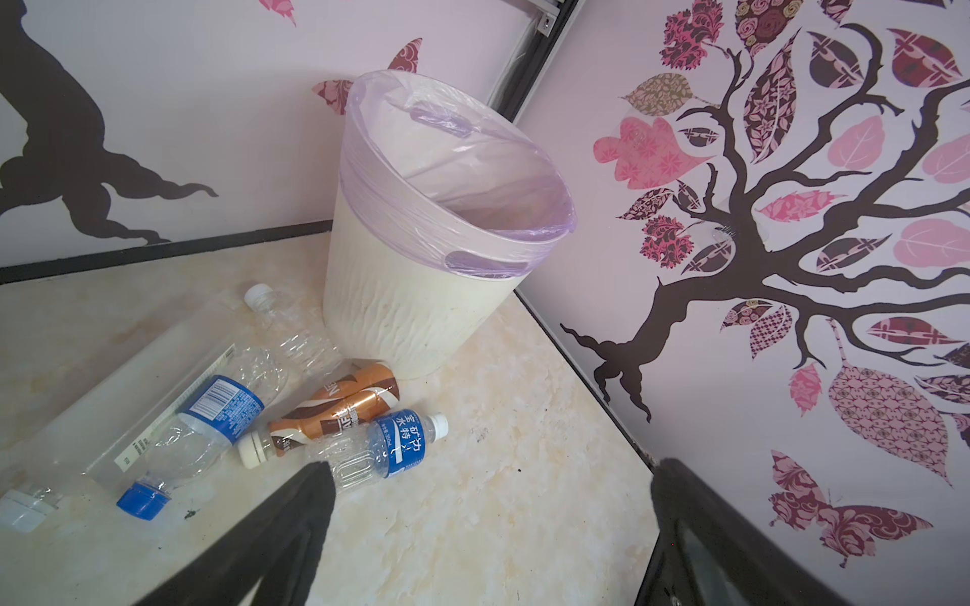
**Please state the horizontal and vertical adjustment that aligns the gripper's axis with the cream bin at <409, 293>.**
7.9 cm left / 7.2 cm down.

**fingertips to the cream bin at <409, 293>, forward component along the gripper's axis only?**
Approximately 24.7 cm.

